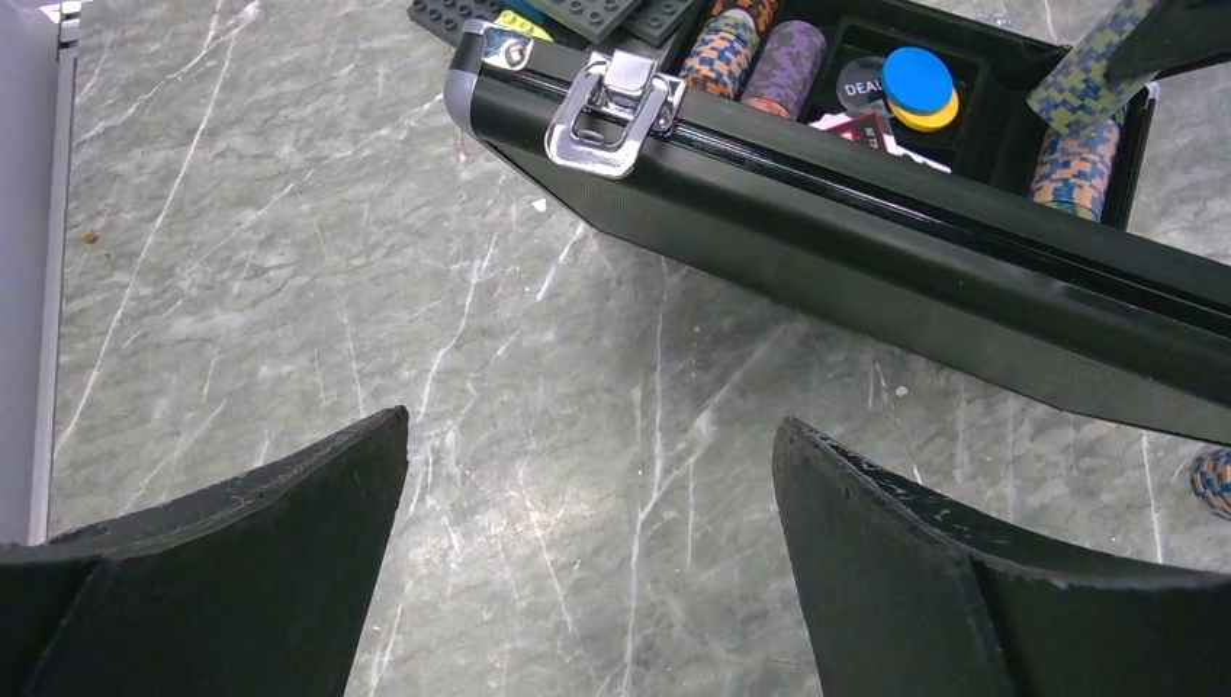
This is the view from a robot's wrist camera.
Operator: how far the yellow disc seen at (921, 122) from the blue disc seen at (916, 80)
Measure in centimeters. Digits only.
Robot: 2.9
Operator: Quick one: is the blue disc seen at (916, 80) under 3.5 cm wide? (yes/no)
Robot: No.
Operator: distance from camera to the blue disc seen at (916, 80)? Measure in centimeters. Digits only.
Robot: 41.6
